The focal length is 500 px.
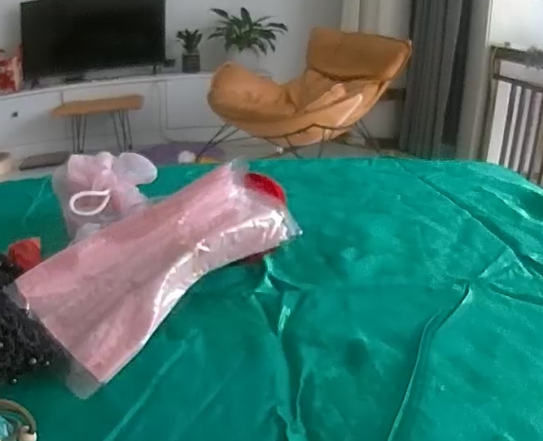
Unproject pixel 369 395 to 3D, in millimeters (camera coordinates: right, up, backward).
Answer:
(55, -96, -264)

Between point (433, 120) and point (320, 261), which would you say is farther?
point (433, 120)

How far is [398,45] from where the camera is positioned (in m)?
2.192

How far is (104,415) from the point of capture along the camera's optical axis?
24.4 cm

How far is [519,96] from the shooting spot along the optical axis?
2229mm

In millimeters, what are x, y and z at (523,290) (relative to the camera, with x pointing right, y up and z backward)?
(210, -51, -379)

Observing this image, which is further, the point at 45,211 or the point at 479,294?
the point at 45,211

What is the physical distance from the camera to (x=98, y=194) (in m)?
0.427

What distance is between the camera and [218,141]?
108.05 inches

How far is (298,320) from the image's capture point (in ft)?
1.089

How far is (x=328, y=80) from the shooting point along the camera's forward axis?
7.822 ft

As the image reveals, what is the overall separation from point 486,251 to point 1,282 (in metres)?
0.408

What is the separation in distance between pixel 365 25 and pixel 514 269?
8.744 feet

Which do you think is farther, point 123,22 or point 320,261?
point 123,22

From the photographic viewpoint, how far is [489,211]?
1.790ft

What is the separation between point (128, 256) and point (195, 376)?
0.096m

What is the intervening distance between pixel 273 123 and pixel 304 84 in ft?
1.768

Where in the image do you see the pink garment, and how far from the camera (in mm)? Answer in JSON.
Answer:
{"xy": [165, 270], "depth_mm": 313}
